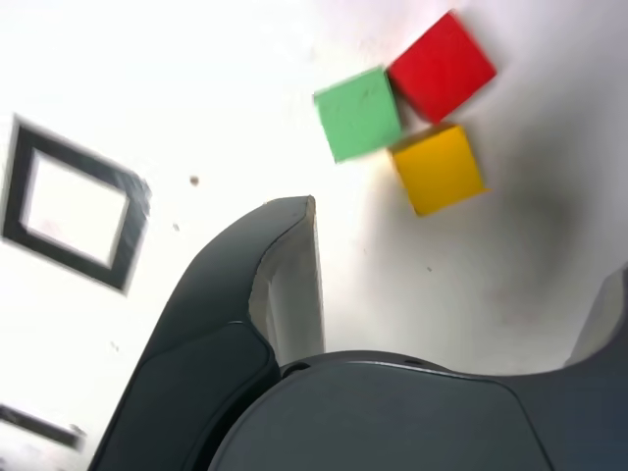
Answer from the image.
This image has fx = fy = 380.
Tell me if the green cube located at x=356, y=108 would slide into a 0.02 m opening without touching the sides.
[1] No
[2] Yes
1

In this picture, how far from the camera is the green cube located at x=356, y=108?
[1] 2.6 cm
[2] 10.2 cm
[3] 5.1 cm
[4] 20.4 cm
4

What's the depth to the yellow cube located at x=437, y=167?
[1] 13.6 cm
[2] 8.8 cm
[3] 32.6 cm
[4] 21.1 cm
4

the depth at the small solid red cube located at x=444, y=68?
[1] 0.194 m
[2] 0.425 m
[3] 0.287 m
1

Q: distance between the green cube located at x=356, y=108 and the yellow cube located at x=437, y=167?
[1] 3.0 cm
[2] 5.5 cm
2

